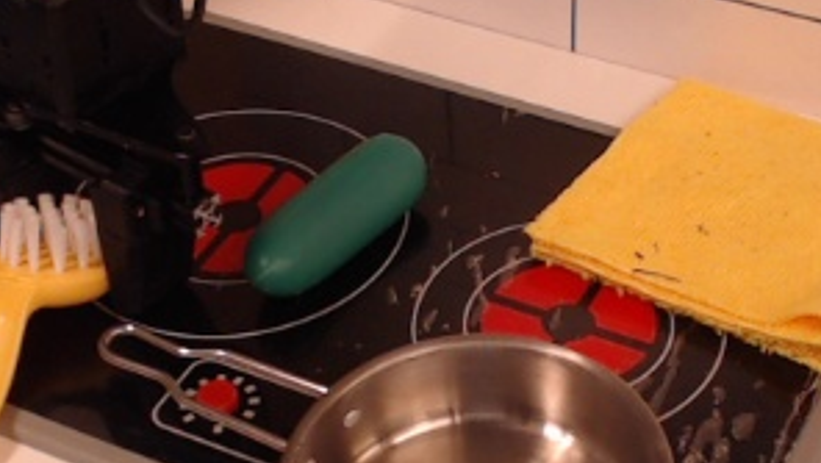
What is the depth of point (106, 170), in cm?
47.3
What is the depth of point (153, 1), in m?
0.465
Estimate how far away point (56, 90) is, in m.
0.454
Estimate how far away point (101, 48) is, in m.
0.456
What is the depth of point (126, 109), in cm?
46.1
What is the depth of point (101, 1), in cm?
44.9
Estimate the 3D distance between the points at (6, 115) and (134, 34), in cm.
5.2
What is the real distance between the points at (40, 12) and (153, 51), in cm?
4.2
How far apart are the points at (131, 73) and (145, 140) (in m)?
0.030
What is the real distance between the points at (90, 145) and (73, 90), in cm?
2.7
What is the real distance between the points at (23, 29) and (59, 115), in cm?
2.5
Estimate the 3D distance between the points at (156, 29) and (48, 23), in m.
0.039
